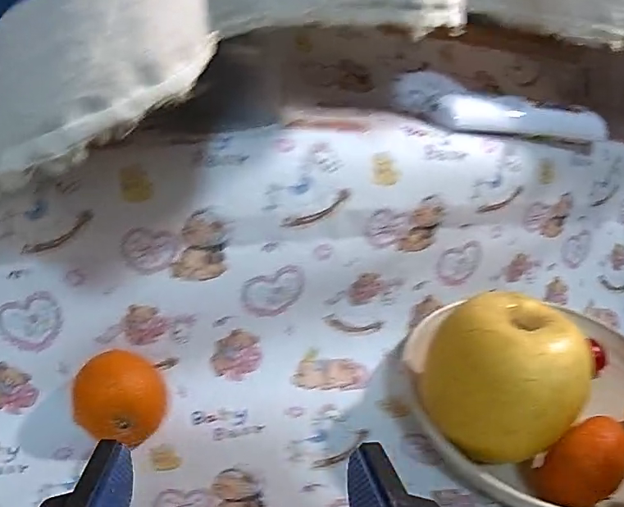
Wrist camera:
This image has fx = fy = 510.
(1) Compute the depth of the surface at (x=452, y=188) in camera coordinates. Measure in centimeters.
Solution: 29.6 cm
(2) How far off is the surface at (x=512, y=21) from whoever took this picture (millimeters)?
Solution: 307 mm
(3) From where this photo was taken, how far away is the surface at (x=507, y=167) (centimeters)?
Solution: 30.8 cm
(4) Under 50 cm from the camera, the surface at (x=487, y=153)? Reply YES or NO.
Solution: YES
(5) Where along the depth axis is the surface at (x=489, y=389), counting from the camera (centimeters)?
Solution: 20.5 cm
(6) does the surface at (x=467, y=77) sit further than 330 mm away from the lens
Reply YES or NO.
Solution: YES
